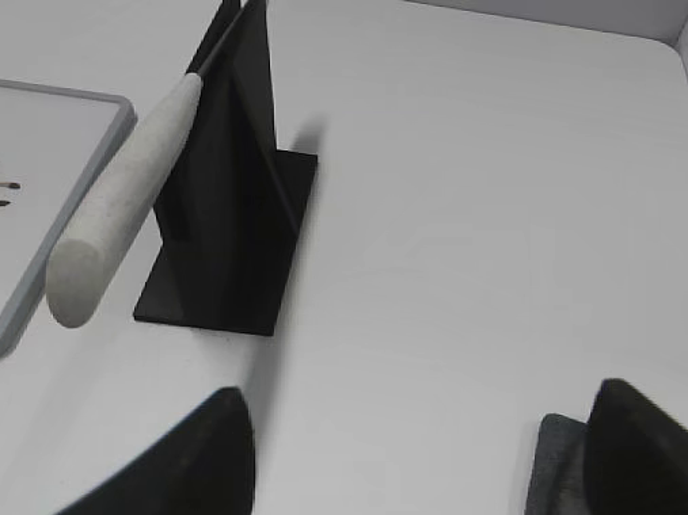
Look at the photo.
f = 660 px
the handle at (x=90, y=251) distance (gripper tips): 15.7 centimeters
